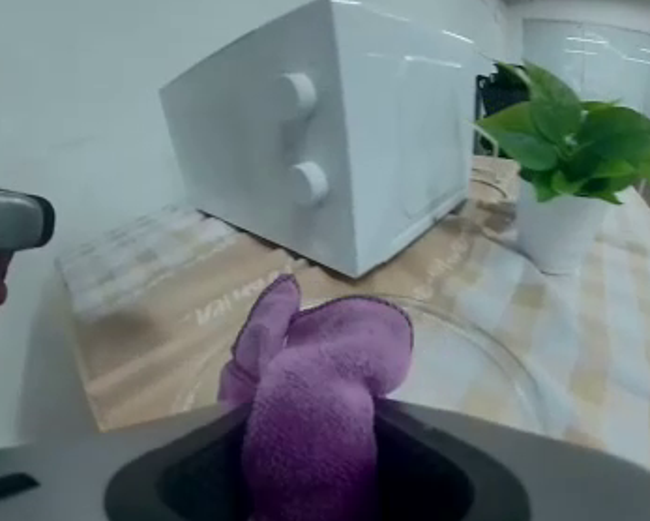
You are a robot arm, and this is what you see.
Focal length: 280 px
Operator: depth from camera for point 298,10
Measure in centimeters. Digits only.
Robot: 17.4
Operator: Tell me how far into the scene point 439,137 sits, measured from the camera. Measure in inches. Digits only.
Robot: 12.2
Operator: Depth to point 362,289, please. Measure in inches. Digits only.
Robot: 11.2
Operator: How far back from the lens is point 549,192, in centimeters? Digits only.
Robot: 19.9
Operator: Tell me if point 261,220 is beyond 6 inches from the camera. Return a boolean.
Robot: True
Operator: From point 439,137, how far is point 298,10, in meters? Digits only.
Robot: 0.211
